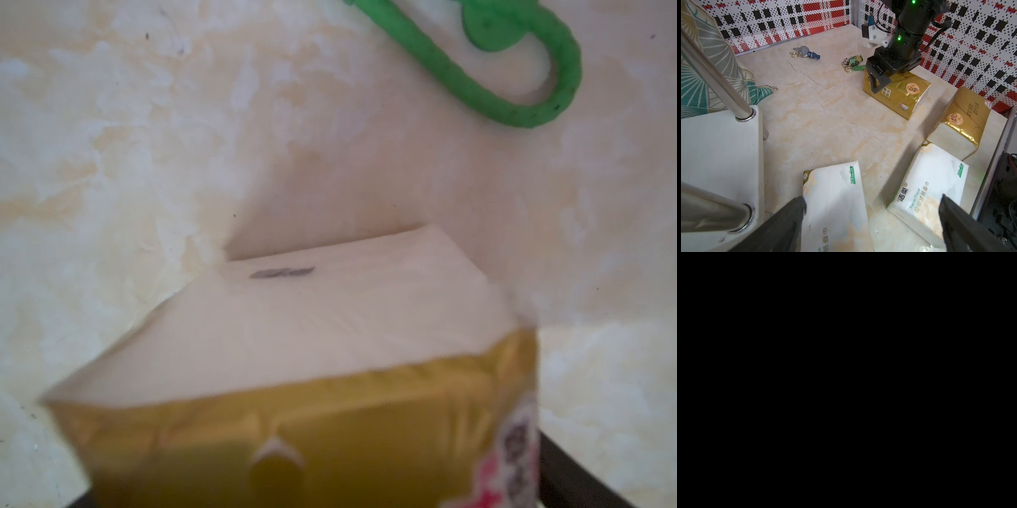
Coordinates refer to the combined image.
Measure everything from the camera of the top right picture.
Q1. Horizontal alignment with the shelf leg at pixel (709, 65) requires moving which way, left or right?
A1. Left

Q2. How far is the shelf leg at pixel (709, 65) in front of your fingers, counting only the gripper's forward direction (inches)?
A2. 4.8 in

